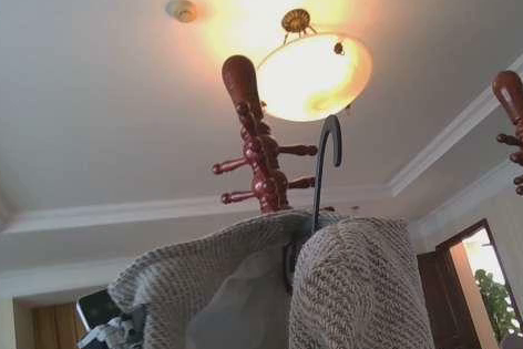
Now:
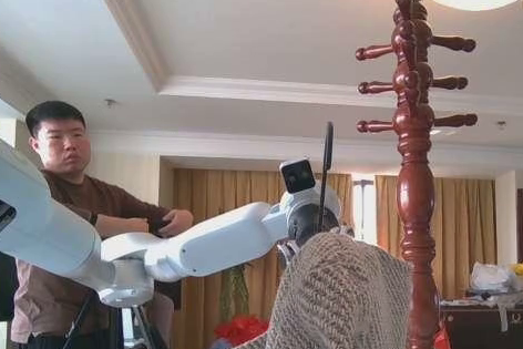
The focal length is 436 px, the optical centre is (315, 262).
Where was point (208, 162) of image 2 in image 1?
[73, 294]
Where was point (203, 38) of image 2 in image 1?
[50, 171]
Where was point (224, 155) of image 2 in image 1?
[90, 284]
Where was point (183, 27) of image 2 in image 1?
[26, 163]
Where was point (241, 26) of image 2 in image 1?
[90, 155]
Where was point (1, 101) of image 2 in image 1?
out of view
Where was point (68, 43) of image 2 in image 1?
out of view
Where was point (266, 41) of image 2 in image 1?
[120, 167]
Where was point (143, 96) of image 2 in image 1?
out of view
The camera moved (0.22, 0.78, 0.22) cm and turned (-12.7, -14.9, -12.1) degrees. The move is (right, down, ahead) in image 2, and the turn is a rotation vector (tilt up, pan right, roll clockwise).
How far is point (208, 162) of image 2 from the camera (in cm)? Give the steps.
In image 1: (73, 294)
Lens distortion: small
Without the rotation = (73, 294) rotated by (12.7, 14.9, 12.1) degrees = (210, 162)
Disparity in x = 210 - 208 = 2 px, too small to triangulate
Depth ≈ 472.2 cm
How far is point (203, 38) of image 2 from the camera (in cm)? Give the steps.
In image 1: (50, 171)
Lens distortion: small
Without the rotation = (50, 171) rotated by (12.7, 14.9, 12.1) degrees = (205, 38)
Disparity in x = 205 - 203 = 2 px, too small to triangulate
Depth ≈ 293.0 cm
